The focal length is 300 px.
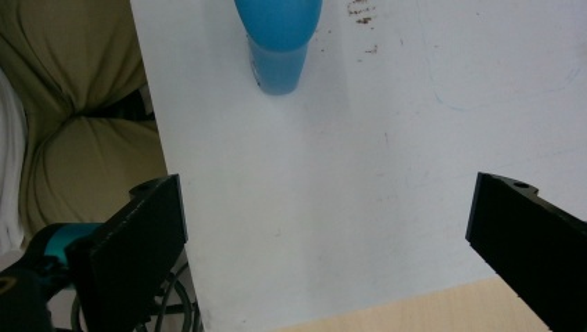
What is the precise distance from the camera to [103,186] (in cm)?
42.4

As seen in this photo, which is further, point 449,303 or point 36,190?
point 36,190

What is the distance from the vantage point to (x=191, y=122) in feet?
1.036

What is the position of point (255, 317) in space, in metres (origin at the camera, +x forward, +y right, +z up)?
(0.323, -0.040, -0.164)

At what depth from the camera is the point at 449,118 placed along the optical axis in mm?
333

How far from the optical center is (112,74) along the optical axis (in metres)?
0.458

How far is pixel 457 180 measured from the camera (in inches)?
13.17

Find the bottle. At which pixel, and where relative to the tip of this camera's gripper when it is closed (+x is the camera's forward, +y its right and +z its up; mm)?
[277,43], offset (62, -18, 77)

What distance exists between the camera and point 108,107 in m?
0.516

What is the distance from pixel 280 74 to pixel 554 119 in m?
0.325

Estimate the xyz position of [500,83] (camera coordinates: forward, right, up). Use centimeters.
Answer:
(33.5, 23.3, 9.2)

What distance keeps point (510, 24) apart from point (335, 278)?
34.4 centimetres

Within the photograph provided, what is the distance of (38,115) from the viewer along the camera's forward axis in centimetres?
41.4

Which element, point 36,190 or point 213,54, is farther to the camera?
point 36,190

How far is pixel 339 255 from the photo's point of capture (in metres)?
0.328

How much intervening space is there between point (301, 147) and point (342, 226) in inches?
3.82

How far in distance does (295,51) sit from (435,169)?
22.6cm

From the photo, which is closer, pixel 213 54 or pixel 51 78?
pixel 213 54
